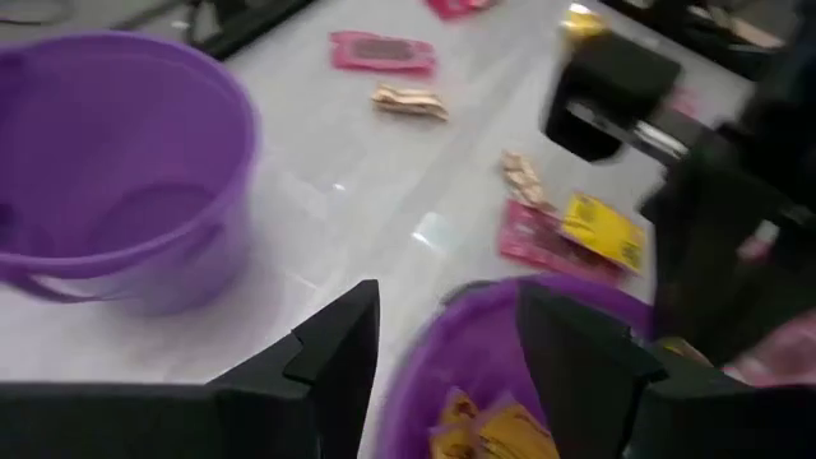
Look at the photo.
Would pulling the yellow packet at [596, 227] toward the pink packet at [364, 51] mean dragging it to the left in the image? yes
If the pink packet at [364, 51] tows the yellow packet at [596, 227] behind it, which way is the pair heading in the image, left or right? left
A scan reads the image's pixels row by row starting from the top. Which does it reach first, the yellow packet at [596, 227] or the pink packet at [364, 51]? the pink packet
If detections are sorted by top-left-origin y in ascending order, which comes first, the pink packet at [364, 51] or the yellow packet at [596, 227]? the pink packet
